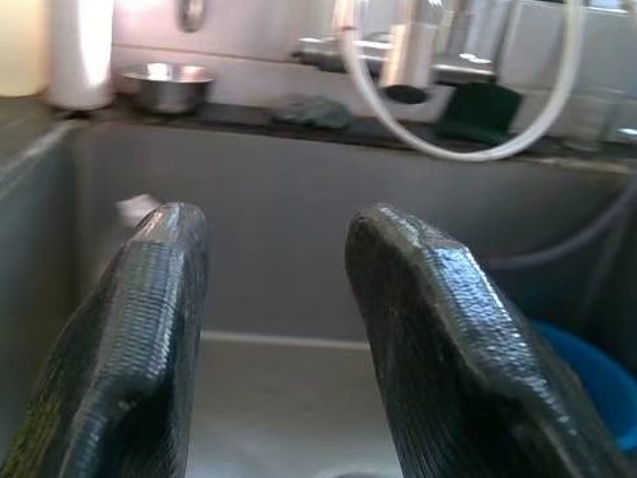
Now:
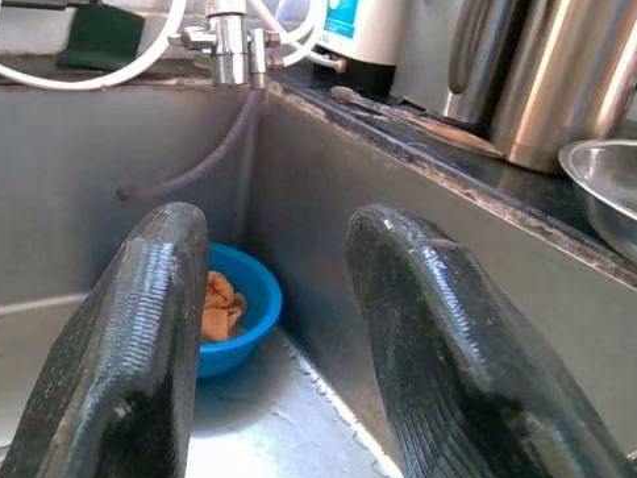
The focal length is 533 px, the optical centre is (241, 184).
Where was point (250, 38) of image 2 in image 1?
out of view
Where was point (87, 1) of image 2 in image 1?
[486, 81]
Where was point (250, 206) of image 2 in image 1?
[604, 296]
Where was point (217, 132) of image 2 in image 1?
[584, 214]
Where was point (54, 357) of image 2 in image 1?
on the gripper
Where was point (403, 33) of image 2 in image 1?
out of view
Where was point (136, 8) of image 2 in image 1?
[516, 86]
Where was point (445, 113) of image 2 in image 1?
out of view
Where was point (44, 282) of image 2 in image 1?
hidden
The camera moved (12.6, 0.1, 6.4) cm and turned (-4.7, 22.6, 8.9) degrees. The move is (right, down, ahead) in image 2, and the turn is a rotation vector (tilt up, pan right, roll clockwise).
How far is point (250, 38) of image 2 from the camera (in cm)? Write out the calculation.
Same point in image 1: out of view, so can't triangulate
Estimated depth ≈ 32.6 cm
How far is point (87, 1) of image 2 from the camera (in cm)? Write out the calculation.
Same point in image 1: (486, 81)
Lens distortion: small
Corrected for the turn = (486, 81) rotated by (4.7, -22.6, -8.9) degrees = (243, 27)
Shift in x = 243 − 87 = 156 px
Pixels from centre = 243 − 241 = 2 px
Depth = (focal length × move right − pixels from centre × move ahead) / shift = (533 × 12.6 − 2 × 6.4) / 156 = (6715.8 − 12.8) / 156 = 6703 / 156 = 43.0 cm
